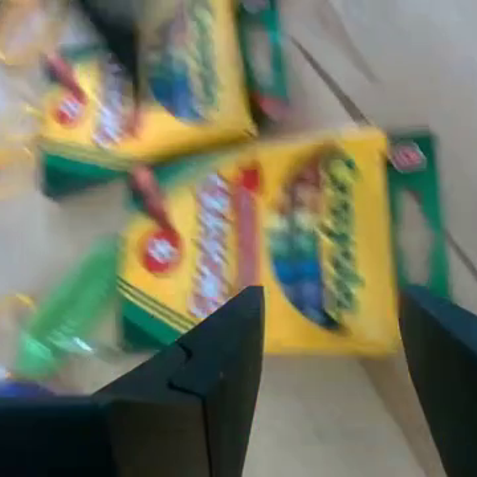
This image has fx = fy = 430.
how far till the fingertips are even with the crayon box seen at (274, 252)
3.5 centimeters

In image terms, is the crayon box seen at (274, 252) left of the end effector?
Yes

